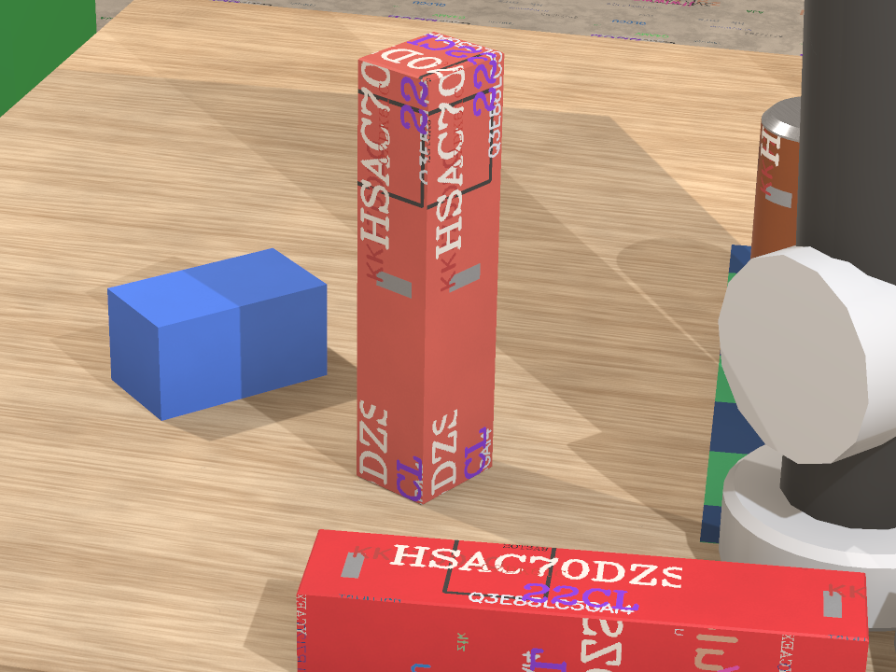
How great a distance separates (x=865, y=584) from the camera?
3.100ft

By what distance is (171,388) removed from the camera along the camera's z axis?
1128mm

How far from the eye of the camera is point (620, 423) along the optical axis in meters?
1.138

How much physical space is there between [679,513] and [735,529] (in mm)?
66

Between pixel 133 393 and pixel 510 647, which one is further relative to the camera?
pixel 133 393

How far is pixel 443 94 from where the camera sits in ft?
3.257

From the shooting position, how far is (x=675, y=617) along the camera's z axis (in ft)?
3.021

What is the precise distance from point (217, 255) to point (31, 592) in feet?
1.105

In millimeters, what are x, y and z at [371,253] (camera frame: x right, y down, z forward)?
(-31, -34, 1036)

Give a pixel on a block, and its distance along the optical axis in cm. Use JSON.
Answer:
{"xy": [217, 332], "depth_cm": 113.1}

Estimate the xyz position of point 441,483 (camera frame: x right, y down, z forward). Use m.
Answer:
(-0.003, 0.063, 1.071)

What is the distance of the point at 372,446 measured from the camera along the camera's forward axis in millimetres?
1075

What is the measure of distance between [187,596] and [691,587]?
0.668 ft

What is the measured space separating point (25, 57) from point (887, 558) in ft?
4.032

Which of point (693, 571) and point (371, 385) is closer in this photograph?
point (693, 571)

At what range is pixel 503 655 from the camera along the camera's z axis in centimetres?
93.2

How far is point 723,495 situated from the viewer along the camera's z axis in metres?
1.015

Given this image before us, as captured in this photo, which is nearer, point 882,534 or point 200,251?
point 882,534
